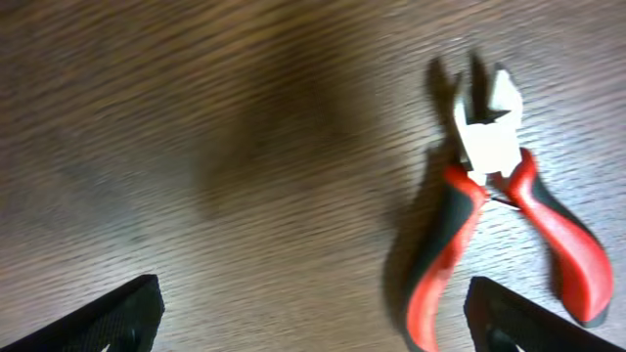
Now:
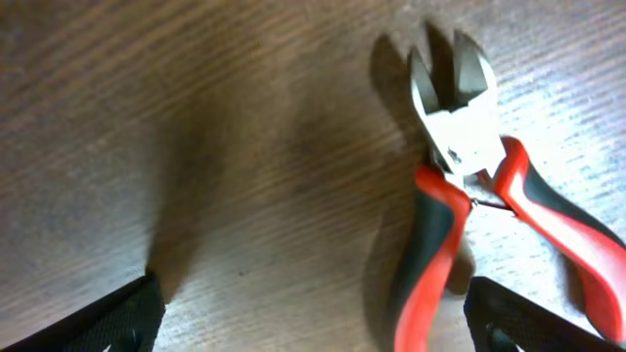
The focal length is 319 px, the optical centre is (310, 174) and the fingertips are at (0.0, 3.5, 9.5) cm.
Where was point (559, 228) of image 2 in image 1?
[554, 226]
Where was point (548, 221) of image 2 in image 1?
[546, 219]
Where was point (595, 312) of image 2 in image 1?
[569, 299]
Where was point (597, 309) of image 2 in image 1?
[571, 296]
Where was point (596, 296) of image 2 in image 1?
[572, 286]
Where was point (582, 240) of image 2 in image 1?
[570, 237]
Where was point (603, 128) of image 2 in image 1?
[594, 148]
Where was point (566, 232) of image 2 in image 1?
[559, 230]
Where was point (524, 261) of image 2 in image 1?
[518, 251]
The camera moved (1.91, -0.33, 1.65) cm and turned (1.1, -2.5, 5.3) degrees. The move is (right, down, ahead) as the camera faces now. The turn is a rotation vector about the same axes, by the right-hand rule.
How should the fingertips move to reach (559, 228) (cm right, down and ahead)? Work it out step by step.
In image 1: (554, 226)
Lens distortion: small
Without the rotation = (554, 226) rotated by (-1.1, 2.5, -5.3) degrees = (582, 210)
Parallax in x = 582 − 559 = 23 px
Pixels from centre = 582 − 310 = 272 px
Depth = (focal length × move right − pixels from centre × move ahead) / parallax = (319 × 1.91 − 272 × 1.65) / 23 = (609.29 − 448.8) / 23 = 160.49 / 23 = 7.0 cm
Right of the camera = (x − centre x) × depth / focal length = (559 − 310) × 7.0 / 319 = 5.5 cm
Down from the camera = (y − centre y) × depth / focal length = (228 − 174) × 7.0 / 319 = 1.2 cm
From the fingertips = (right, down, depth) − fingertips = (5.5, 1.2, 7.0) − (0.0, 3.5, 9.5) = (5.5, -2.3, -2.5) cm
Between the fingers? no
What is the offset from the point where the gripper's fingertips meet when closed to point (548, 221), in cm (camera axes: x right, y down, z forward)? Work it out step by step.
In image 1: (546, 219)
Lens distortion: small
Without the rotation = (546, 219) rotated by (-1.1, 2.5, -5.3) degrees = (572, 203)
Parallax in x = 572 − 548 = 24 px
Pixels from centre = 572 − 310 = 262 px
Depth = (focal length × move right − pixels from centre × move ahead) / parallax = (319 × 1.91 − 262 × 1.65) / 24 = (609.29 − 432.3) / 24 = 176.99 / 24 = 7.4 cm
Right of the camera = (x − centre x) × depth / focal length = (548 − 310) × 7.4 / 319 = 5.5 cm
Down from the camera = (y − centre y) × depth / focal length = (221 − 174) × 7.4 / 319 = 1.1 cm
From the fingertips = (right, down, depth) − fingertips = (5.5, 1.1, 7.4) − (0.0, 3.5, 9.5) = (5.5, -2.4, -2.1) cm
Between the fingers? no
